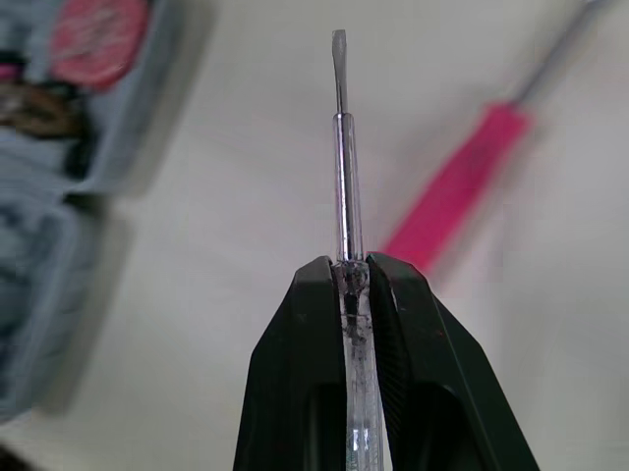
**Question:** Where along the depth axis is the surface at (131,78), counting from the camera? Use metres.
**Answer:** Estimated at 0.196 m.

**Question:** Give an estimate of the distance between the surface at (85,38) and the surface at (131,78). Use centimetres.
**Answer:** Roughly 3.3 cm.

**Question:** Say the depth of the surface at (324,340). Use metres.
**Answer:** Approximately 0.064 m.

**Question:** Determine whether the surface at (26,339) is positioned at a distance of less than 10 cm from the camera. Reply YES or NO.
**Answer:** NO.

